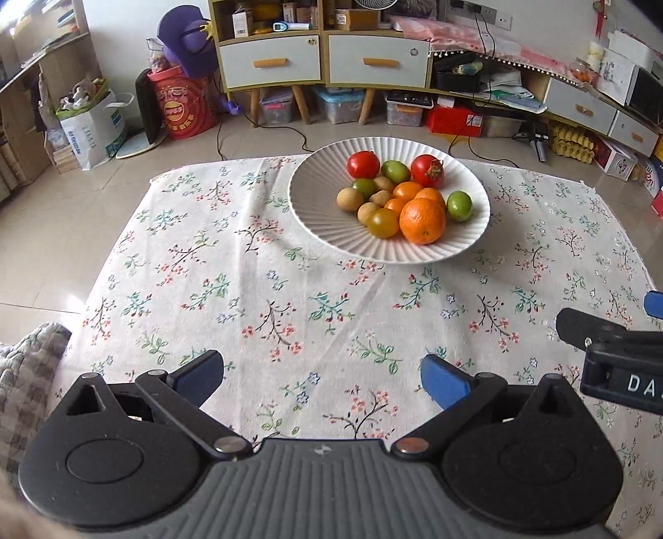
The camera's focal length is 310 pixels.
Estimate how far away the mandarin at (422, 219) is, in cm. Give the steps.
Real span ≈ 4.0 cm
Endpoints: (422, 197), (422, 244)
Apparent span = 244 − 197 = 47 px
Depth = focal length × real span ÷ apparent span = 310 × 4.0 ÷ 47 = 26.4 cm
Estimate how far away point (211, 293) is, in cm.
27.9
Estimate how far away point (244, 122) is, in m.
1.16
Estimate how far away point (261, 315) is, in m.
0.26
